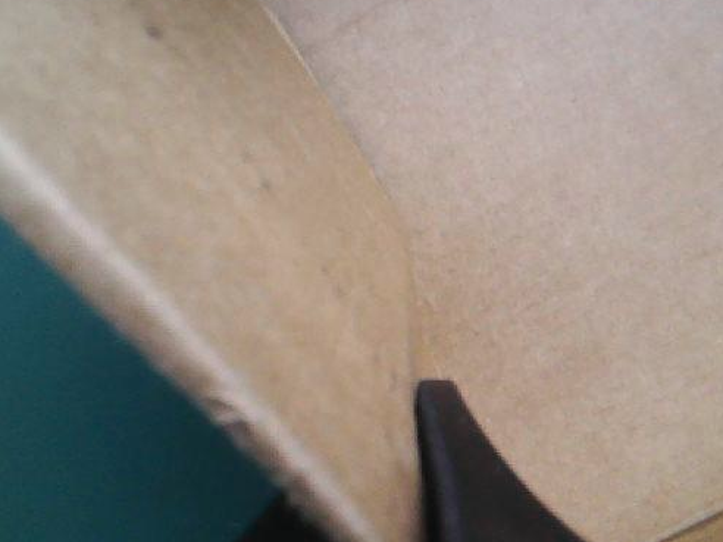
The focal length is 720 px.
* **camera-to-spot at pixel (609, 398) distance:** 22 centimeters
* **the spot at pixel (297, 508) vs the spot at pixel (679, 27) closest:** The spot at pixel (297, 508)
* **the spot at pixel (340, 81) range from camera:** 19 centimeters
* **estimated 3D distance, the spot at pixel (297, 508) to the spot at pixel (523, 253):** 14 centimeters
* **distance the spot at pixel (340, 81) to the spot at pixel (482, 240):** 6 centimeters
